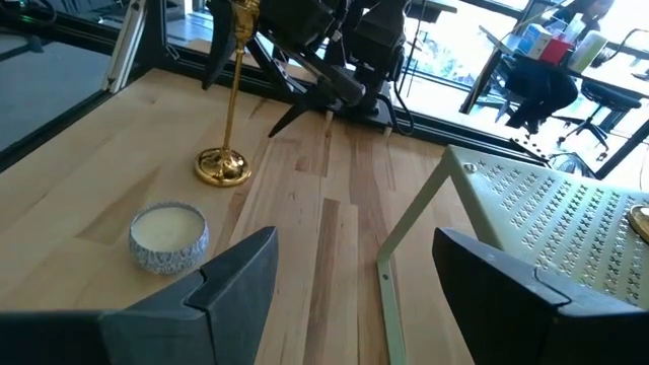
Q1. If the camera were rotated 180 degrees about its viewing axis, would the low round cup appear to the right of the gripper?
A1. yes

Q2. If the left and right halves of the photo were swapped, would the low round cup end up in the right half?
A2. yes

